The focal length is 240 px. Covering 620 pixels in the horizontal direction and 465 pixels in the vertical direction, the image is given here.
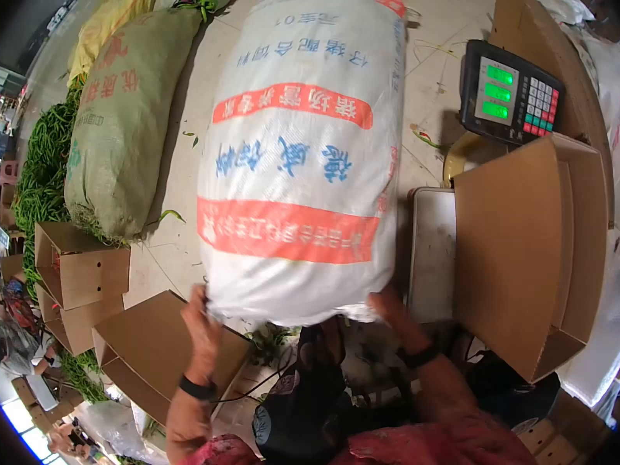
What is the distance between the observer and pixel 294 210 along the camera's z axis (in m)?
0.321

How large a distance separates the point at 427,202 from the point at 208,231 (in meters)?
0.471

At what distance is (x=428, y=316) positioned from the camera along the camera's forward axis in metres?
0.505

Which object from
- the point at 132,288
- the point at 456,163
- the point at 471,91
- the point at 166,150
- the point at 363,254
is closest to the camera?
the point at 471,91

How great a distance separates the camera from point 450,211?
0.495 metres

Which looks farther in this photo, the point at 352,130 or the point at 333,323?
the point at 333,323

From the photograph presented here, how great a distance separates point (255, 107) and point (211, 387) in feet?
1.572

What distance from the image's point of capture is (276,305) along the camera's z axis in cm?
36.8

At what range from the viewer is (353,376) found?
643mm

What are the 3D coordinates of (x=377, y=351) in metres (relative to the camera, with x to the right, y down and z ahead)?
(0.196, 0.351, 0.618)

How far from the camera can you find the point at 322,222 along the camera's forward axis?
34.0 cm

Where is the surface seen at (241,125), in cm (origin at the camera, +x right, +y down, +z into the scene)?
(-11.0, -16.8, 33.8)

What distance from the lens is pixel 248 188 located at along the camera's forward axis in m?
0.323

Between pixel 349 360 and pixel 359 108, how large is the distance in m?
0.662

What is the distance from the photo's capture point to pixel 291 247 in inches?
13.01

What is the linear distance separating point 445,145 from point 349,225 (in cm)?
45.8

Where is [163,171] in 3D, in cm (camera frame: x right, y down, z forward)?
(-48.8, -19.6, 66.2)

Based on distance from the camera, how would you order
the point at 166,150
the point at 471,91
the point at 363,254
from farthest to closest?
the point at 166,150 → the point at 363,254 → the point at 471,91

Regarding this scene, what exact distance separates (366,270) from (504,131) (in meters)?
0.344

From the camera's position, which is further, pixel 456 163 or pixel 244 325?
pixel 244 325

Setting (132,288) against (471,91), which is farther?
(132,288)

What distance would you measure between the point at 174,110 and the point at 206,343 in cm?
75.0

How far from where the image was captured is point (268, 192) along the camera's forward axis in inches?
12.46
